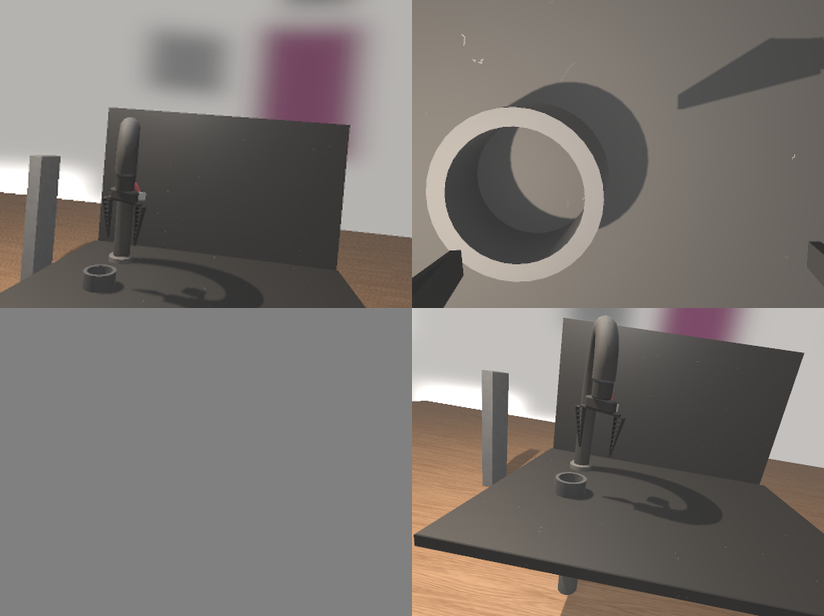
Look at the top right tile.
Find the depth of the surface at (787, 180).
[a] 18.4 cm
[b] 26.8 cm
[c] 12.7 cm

b

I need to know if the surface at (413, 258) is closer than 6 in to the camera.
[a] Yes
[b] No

b

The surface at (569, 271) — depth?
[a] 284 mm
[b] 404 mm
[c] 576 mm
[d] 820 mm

a

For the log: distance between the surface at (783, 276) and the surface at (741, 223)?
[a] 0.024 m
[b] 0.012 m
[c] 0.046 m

c

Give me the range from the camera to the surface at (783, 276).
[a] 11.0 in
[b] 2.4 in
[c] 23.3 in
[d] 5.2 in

a

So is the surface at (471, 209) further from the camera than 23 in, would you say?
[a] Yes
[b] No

b

